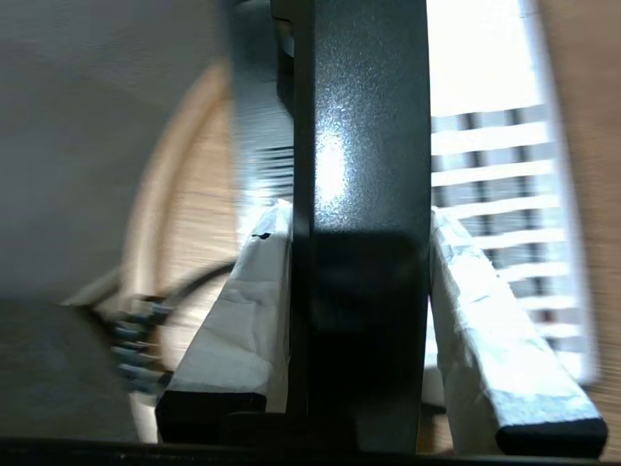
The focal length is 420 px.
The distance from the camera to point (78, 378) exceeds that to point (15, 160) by 17.6 centimetres.
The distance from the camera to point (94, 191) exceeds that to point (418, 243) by 37.0 centimetres.
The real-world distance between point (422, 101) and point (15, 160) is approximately 37.5 centimetres.
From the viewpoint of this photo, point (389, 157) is 11.4 centimetres away.
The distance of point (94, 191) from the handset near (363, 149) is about 45.3 centimetres.
